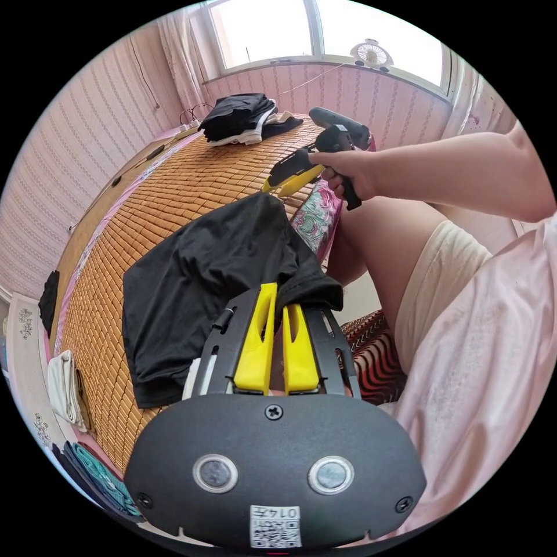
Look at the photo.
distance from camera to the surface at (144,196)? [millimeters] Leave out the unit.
481
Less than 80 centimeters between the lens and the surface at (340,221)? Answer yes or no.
yes
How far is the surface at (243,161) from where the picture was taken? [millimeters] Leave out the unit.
441
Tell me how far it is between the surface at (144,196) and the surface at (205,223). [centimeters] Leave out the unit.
49.8
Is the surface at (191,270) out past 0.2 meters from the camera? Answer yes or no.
yes
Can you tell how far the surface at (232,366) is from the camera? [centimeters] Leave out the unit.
6.3
